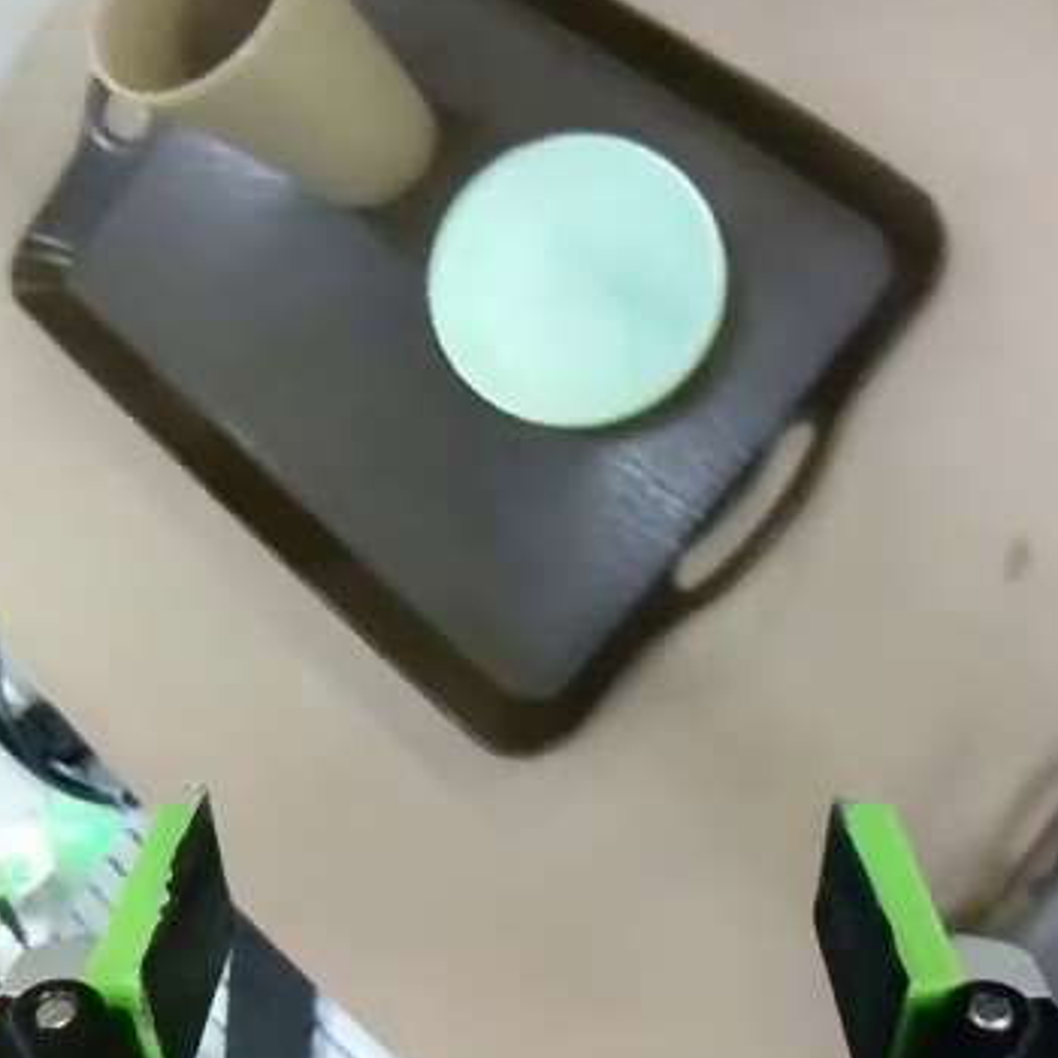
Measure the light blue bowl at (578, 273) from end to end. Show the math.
Real size ≈ 11.6 cm
Opposite edges: (430, 281), (726, 281)
Size in pixels = 726 - 430 = 296 px
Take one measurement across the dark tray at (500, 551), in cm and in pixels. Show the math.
Real size ≈ 28.6 cm
Opposite edges: (246, 525), (682, 43)
Size in pixels = √((682 - 246)² + (525 - 43)²) = 650 px
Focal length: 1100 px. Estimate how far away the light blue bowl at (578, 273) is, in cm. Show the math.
Depth = focal length · real size / size in pixels = 1100 · 11.6 / 296 = 43.1 cm
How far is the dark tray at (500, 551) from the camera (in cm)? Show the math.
Depth = focal length · real size / size in pixels = 1100 · 28.6 / 650 = 48.4 cm
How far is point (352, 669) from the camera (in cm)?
49.5
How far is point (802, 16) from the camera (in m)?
0.439
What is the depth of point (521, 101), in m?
0.474
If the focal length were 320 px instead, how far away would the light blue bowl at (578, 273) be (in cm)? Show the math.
Depth = focal length · real size / size in pixels = 320 · 11.6 / 296 = 12.5 cm
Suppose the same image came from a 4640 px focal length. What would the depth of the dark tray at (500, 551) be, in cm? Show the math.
Depth = focal length · real size / size in pixels = 4640 · 28.6 / 650 = 204.2 cm
